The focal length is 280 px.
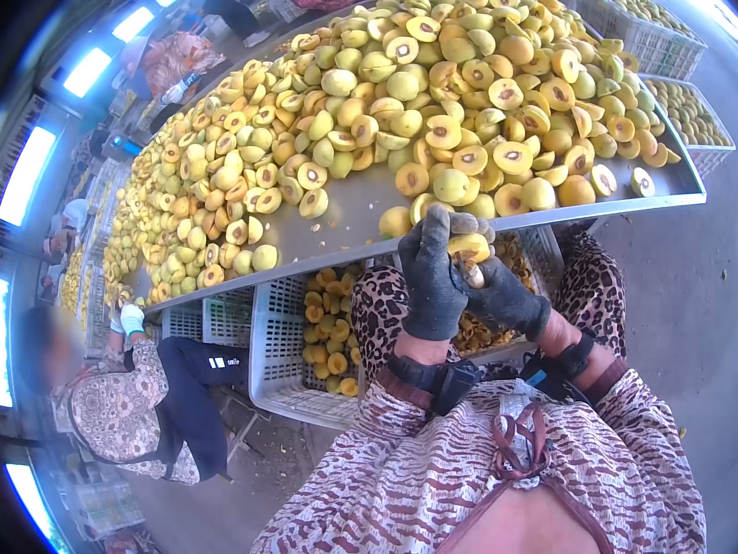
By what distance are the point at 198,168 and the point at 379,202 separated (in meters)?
0.502

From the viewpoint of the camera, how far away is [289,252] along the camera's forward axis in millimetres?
626

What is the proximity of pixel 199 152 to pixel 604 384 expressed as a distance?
95.2cm

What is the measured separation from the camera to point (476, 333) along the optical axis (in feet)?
2.465

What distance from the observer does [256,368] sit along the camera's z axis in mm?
733

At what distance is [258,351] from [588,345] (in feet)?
2.511

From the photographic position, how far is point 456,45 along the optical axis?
1.188 ft

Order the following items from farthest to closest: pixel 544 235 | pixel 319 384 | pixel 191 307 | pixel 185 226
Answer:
1. pixel 191 307
2. pixel 319 384
3. pixel 185 226
4. pixel 544 235

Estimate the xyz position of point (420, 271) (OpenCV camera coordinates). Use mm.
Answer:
(51, -6, 279)

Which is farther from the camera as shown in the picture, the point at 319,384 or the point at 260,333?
the point at 319,384

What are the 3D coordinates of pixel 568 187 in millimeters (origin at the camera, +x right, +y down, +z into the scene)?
(340, -161, 382)

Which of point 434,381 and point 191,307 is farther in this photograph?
point 191,307

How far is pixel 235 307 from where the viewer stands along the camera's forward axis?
100.2 cm

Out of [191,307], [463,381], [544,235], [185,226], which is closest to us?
[463,381]

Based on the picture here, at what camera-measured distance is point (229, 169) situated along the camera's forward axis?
59.7cm

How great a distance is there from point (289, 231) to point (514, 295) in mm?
504

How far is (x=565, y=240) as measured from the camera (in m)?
0.547

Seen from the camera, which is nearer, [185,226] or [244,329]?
[185,226]

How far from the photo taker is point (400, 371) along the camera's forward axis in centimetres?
30.1

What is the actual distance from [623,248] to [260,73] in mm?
1221

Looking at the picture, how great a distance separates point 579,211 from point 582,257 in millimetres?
126

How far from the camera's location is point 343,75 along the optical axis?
470 millimetres

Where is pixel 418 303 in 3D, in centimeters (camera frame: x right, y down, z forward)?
(5.0, 2.7, 28.8)
